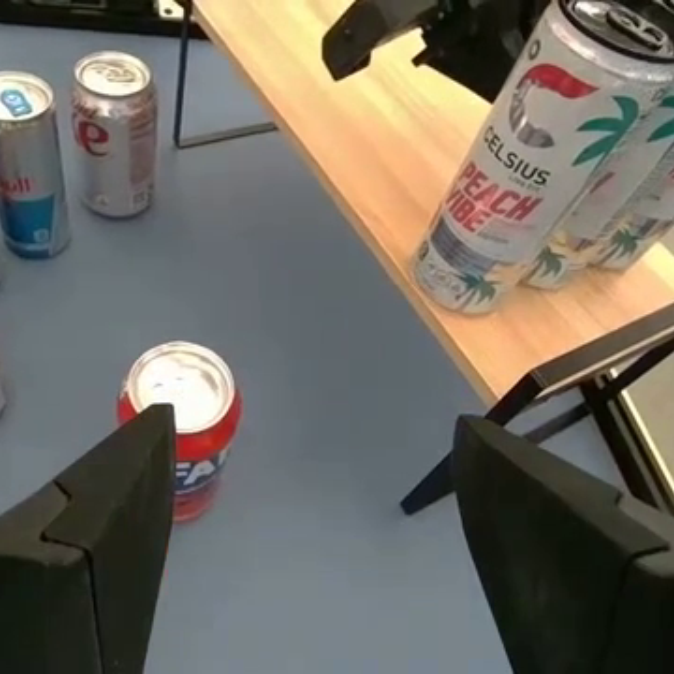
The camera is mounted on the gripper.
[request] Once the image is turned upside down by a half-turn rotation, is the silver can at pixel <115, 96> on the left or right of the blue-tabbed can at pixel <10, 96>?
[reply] left
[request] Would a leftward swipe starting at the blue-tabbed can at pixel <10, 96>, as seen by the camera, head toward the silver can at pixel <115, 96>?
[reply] no
